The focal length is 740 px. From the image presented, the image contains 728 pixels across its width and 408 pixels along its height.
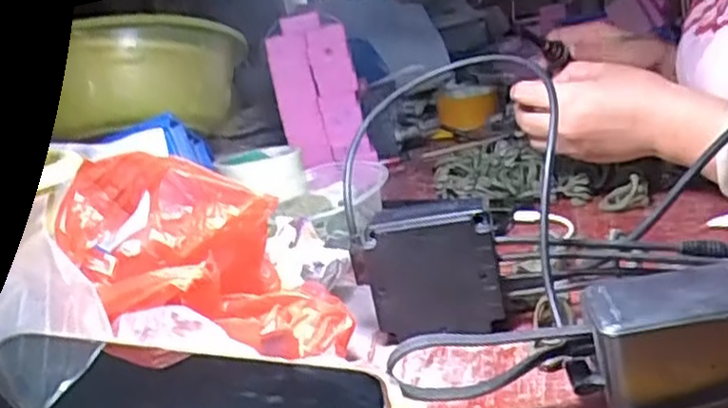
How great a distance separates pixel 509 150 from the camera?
0.700 m

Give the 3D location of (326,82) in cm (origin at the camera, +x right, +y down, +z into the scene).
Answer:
(-4.1, -13.4, 81.0)

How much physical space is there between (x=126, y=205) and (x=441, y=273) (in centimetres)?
18.4

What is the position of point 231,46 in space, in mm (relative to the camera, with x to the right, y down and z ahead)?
(-129, -153, 717)

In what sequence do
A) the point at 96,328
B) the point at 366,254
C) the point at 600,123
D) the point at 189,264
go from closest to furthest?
the point at 96,328 → the point at 189,264 → the point at 366,254 → the point at 600,123

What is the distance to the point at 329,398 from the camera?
0.957 ft

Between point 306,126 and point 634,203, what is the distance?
15.06 inches

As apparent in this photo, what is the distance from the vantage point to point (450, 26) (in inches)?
44.35

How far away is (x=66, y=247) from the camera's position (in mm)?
389

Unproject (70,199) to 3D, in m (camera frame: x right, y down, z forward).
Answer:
(-0.157, -0.002, 0.393)

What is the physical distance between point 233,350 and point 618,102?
35.1cm

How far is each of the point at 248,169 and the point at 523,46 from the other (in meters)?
0.288

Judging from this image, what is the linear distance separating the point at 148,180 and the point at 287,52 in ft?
1.392

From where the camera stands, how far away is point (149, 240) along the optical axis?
396 millimetres

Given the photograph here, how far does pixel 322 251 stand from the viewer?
20.24 inches

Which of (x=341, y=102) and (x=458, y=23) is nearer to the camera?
(x=341, y=102)

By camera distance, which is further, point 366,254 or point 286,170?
point 286,170

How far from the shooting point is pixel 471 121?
1.027m

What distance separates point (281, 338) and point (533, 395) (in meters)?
0.132

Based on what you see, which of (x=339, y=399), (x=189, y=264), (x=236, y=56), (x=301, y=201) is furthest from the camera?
(x=236, y=56)

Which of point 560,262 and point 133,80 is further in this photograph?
point 133,80

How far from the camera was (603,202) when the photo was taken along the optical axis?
0.607 m

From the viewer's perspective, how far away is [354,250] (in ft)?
1.522
